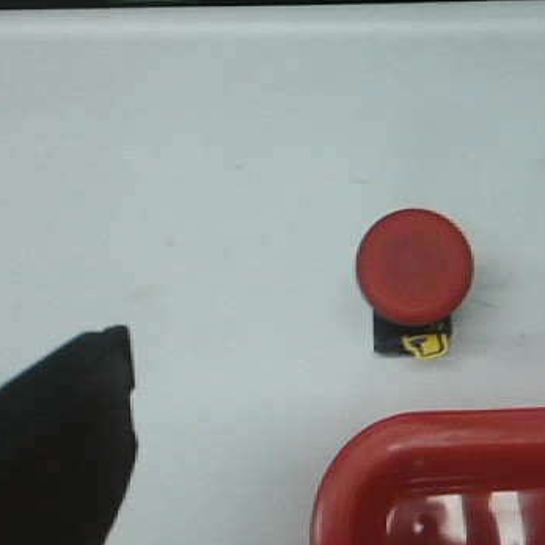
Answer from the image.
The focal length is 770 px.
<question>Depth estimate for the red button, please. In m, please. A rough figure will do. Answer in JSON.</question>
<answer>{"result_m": 0.24}</answer>
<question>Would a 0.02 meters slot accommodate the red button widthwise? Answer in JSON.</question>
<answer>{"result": false}</answer>
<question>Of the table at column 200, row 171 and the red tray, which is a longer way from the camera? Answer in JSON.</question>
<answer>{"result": "table"}</answer>
